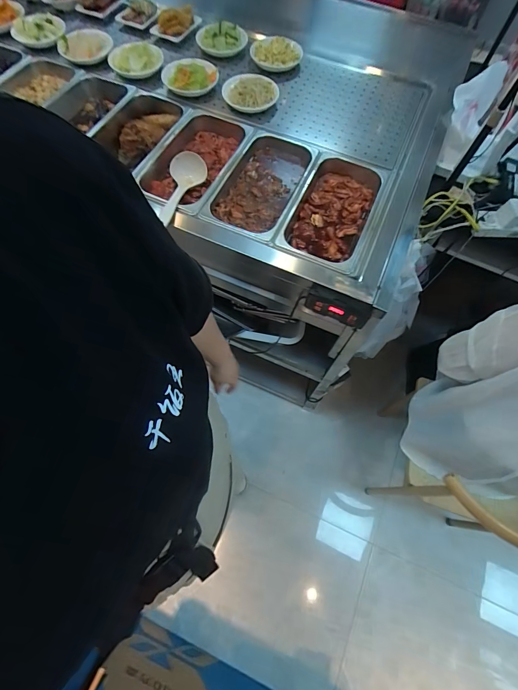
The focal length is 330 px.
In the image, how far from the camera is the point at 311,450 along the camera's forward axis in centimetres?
136.6

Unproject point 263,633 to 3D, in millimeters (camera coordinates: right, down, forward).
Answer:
(14, 1012, 1161)

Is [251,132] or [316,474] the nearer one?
[251,132]

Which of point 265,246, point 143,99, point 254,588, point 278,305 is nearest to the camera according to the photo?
point 265,246

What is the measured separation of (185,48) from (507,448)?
4.365 ft

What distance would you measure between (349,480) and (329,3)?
1.63m

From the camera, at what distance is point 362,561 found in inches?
49.28

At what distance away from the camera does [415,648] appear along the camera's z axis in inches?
46.22

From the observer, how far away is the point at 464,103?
0.88m

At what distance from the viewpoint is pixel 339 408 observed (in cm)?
150.0

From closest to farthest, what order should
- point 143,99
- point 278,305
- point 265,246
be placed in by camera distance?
point 265,246 < point 278,305 < point 143,99

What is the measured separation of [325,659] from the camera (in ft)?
3.74

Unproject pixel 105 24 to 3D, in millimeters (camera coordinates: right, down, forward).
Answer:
(-447, -933, 964)

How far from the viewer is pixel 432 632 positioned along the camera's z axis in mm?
1192

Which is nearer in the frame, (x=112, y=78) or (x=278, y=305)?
(x=278, y=305)

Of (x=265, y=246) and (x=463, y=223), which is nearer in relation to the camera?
(x=265, y=246)

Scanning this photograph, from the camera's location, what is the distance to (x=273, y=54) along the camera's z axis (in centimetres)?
88.7

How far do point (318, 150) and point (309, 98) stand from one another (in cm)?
18.6

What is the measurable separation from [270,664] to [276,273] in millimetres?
1314

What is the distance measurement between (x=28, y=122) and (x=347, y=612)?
1556 mm

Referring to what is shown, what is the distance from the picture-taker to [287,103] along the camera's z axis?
853 millimetres

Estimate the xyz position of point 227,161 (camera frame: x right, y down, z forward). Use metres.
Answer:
(-0.076, -0.449, 0.810)

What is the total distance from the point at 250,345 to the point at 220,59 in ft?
2.70
